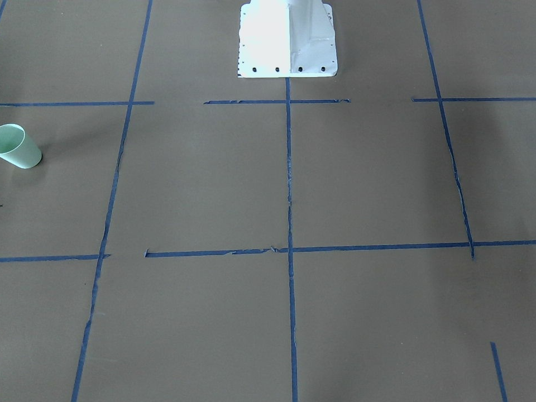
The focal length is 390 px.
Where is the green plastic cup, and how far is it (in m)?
(11, 142), 0.866 m
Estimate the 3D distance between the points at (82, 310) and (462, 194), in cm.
85.4
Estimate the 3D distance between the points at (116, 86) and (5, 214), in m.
0.39
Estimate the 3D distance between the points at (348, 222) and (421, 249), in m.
0.17
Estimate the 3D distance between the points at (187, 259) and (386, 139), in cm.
54.8
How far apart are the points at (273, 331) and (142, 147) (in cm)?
53.2
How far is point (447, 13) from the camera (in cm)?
115.6
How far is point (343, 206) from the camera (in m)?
0.88
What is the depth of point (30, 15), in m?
1.08
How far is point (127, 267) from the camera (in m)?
0.81
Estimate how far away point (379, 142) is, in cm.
96.3
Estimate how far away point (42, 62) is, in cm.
101.4
